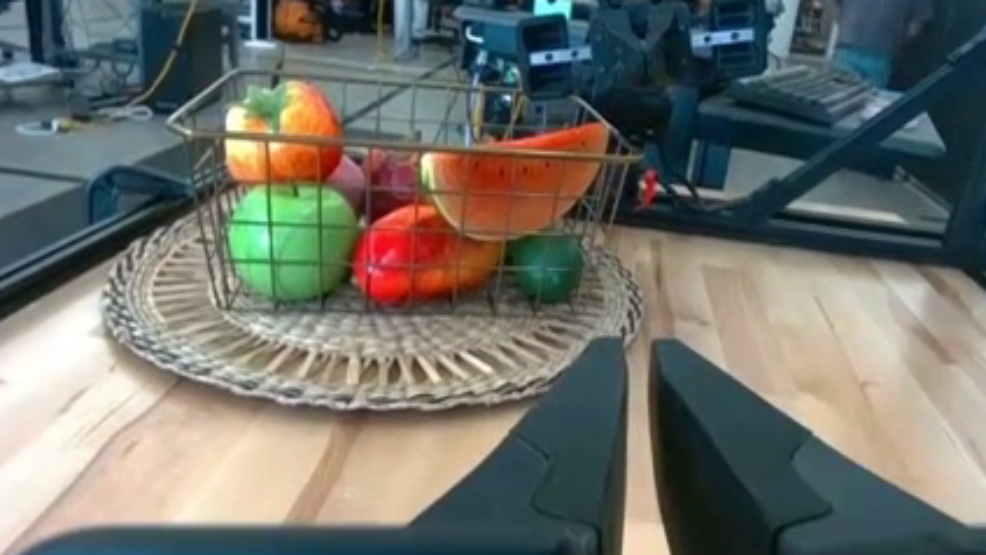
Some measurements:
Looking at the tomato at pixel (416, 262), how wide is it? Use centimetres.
4.9 centimetres wide.

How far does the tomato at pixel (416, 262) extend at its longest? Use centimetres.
I'd guess 7.9 centimetres.

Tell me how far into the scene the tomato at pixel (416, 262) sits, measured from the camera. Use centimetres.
The depth is 39.8 centimetres.

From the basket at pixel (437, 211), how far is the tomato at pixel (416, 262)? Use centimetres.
3.2 centimetres or so.

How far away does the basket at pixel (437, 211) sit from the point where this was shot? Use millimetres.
Roughly 411 millimetres.

